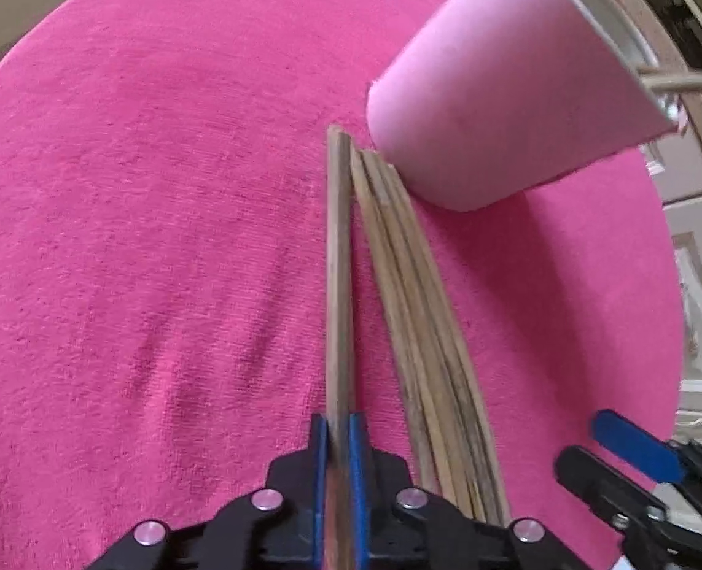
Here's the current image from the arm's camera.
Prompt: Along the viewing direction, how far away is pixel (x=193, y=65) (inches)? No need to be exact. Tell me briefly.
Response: The depth of pixel (x=193, y=65) is 5in.

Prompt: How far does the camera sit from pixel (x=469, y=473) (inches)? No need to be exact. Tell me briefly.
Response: Pixel (x=469, y=473) has a depth from the camera of 5in.

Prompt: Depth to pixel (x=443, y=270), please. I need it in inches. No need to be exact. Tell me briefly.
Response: By my estimate, pixel (x=443, y=270) is 6in from the camera.

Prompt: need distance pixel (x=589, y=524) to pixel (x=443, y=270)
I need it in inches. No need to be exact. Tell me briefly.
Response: The estimated distance from pixel (x=443, y=270) to pixel (x=589, y=524) is 8in.

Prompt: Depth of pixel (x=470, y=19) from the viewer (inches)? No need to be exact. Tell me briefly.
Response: From the viewpoint of this photo, pixel (x=470, y=19) is 4in away.

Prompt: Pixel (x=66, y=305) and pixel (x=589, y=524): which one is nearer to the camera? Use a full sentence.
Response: Comparing how far pixel (x=66, y=305) and pixel (x=589, y=524) are from the camera, the nearer is pixel (x=66, y=305).

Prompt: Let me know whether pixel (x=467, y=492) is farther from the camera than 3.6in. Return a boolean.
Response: true

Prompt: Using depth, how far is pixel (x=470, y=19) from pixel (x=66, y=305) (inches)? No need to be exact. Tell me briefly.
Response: Straight-line distance, pixel (x=470, y=19) to pixel (x=66, y=305): 6in.

